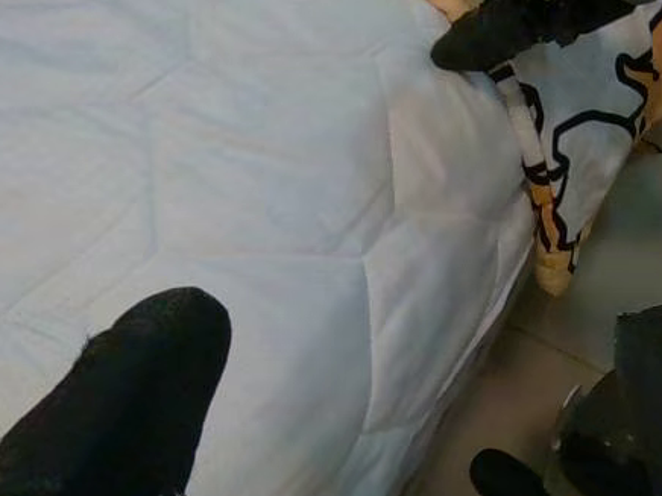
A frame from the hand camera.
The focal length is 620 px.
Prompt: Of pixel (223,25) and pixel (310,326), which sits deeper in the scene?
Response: pixel (223,25)

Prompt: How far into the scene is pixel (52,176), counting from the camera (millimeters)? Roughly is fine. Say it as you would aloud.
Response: two hundred ninety-one millimetres

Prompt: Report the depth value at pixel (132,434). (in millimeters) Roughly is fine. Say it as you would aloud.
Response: sixty-eight millimetres

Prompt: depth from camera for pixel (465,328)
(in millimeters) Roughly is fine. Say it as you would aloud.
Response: three hundred thirty-seven millimetres

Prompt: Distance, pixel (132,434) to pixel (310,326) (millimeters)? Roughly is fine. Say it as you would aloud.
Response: two hundred four millimetres

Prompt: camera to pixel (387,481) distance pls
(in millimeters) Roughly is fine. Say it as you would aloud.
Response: two hundred ninety-five millimetres

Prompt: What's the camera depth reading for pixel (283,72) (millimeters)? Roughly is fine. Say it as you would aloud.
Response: three hundred twenty-six millimetres

